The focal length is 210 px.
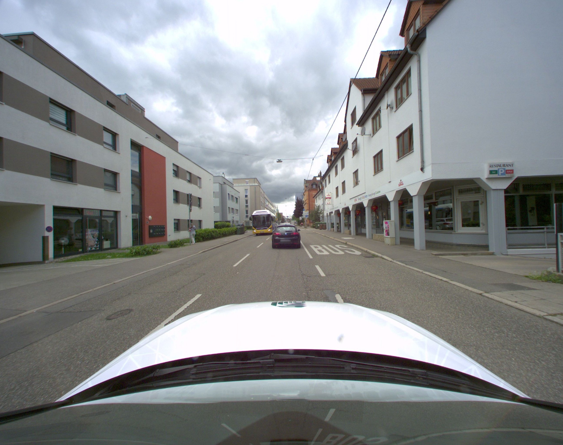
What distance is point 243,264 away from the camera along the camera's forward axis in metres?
7.91

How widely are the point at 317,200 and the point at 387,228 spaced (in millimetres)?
46432

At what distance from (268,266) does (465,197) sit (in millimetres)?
10732

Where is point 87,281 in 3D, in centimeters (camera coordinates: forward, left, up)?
(621, 584, -175)

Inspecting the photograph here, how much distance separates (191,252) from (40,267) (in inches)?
238

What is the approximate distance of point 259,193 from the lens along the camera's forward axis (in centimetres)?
5820

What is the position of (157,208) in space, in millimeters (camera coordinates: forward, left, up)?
(19311, 11767, 1146)

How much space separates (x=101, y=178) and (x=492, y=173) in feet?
68.6

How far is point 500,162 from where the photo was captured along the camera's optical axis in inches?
339

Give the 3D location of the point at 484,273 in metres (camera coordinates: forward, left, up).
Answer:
(5.80, -5.48, -1.41)

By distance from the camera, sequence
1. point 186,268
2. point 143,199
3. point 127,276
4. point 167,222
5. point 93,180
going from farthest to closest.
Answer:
point 167,222 > point 143,199 > point 93,180 > point 186,268 > point 127,276

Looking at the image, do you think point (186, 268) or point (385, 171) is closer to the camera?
point (186, 268)

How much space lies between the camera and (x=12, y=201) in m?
9.12

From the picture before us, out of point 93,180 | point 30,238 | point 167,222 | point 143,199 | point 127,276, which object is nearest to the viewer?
point 127,276

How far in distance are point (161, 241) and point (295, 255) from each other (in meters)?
15.8

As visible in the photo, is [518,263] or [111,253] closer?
[518,263]

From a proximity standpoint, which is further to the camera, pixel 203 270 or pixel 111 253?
pixel 111 253

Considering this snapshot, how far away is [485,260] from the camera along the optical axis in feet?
24.7

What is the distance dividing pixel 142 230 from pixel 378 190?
736 inches

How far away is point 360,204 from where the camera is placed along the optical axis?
21382 mm

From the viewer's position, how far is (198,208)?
28038mm

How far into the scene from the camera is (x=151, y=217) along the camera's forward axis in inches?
719

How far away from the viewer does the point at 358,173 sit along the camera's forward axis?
18531 mm
